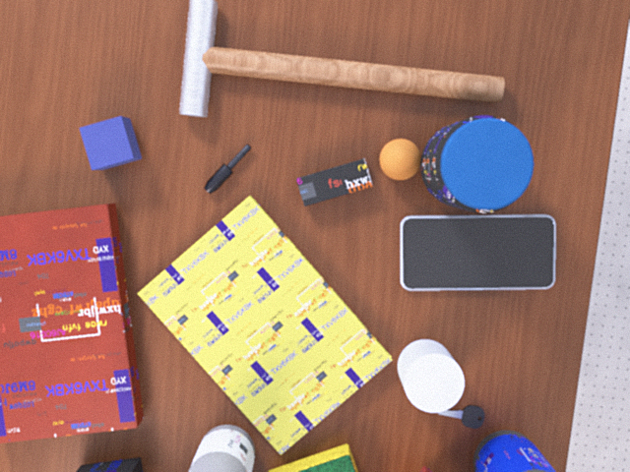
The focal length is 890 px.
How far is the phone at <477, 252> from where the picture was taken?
87.8 centimeters
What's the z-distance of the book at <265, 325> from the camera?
87.6 centimeters
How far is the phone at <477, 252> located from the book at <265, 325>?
22.2 centimeters
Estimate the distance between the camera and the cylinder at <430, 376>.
82.4 centimeters
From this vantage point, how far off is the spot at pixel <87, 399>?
86.3 centimeters
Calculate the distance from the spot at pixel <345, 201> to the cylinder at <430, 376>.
19.1 centimeters
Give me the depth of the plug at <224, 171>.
86.8 centimeters
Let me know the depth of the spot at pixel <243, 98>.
87.6 centimeters
